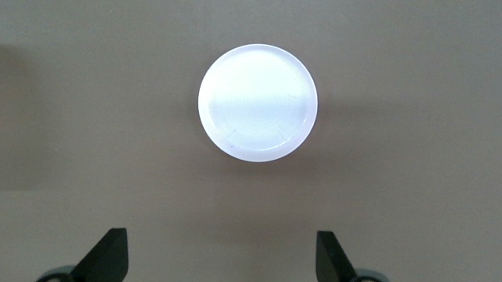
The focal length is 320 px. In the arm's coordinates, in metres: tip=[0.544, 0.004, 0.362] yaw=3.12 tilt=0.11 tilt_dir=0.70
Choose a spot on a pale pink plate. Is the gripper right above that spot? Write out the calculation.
Pale pink plate: pixel (256, 104)
Spot straight below the gripper: (254, 116)
Error right in the image ~ 0.003 m
Error up in the image ~ 0.020 m
Image right, in the arm's axes = (cos(yaw), sin(yaw)) = (cos(3.12), sin(3.12)) = (-1.000, 0.022)
Image up, in the arm's axes = (-sin(yaw), cos(yaw)) = (-0.022, -1.000)
Move = error right * image right + error up * image up = 0.003 * (-1.000, 0.022) + 0.020 * (-0.022, -1.000) = (-0.003, -0.020) m
New position = tip + move = (0.544, 0.004) + (-0.003, -0.020) = (0.541, -0.016) m
Length of the move = sqrt((-0.003)**2 + (-0.020)**2) = 0.02022 m
Lined up (within 0.02 m)? 0.02022 >= 0.02, so no
